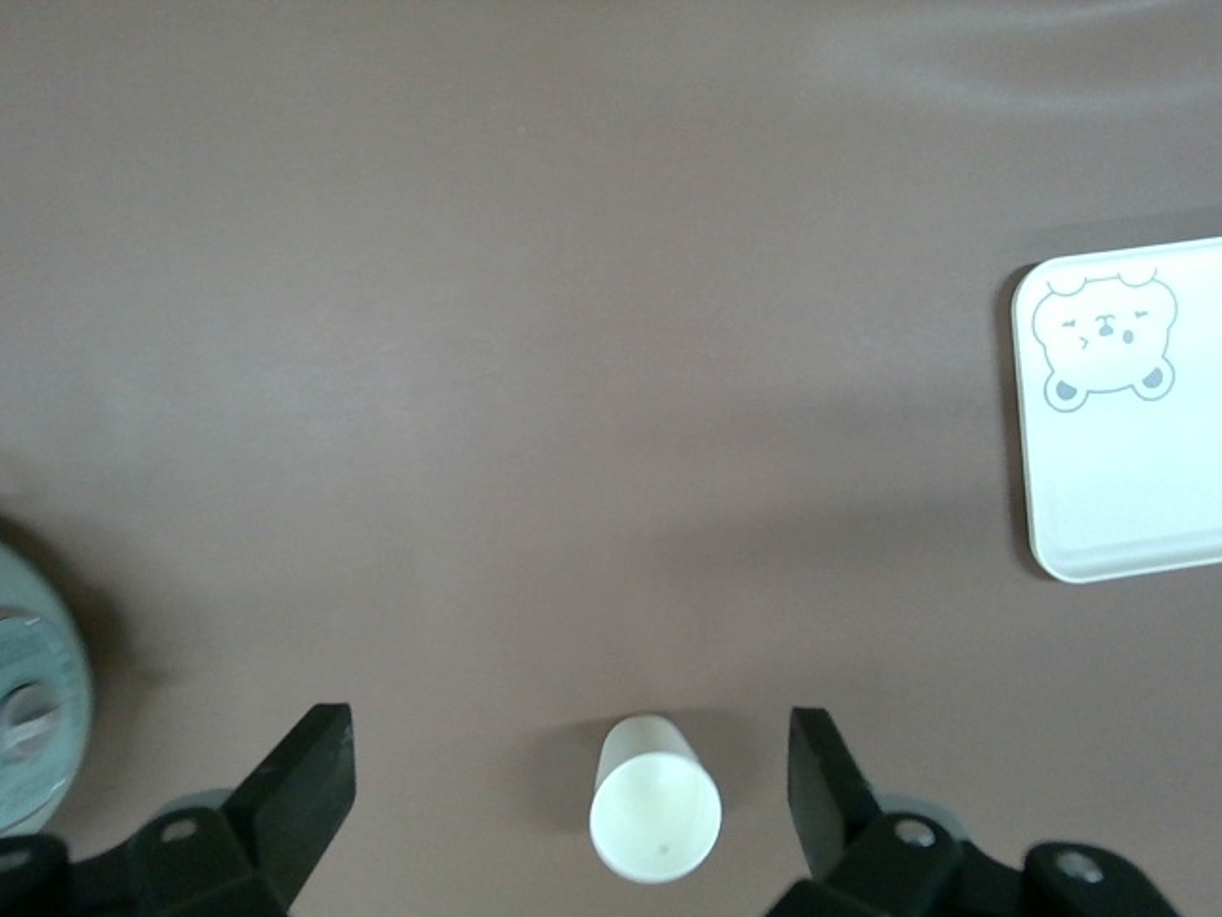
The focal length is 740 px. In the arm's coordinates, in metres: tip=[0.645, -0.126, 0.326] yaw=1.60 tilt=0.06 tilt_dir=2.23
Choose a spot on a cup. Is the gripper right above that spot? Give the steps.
Cup: pixel (655, 810)
Where the gripper would land: (577, 535)
Offset right in the image ≈ 0.043 m
Offset up in the image ≈ -0.153 m
Image right, in the arm's axes = (cos(yaw), sin(yaw)) = (cos(1.60), sin(1.60)) = (-0.029, 1.000)
Image up, in the arm's axes = (-sin(yaw), cos(yaw)) = (-1.000, -0.029)
Move = offset right × image right + offset up × image up = 0.043 × (-0.029, 1.000) + (-0.153) × (-1.000, -0.029) = (0.152, 0.047) m
New position = tip + move = (0.645, -0.126) + (0.152, 0.047) = (0.797, -0.079) m
Length of the move = √(0.152² + 0.047²) = 0.159 m
Lined up (within 0.02 m)? 0.159 ≥ 0.02, so no
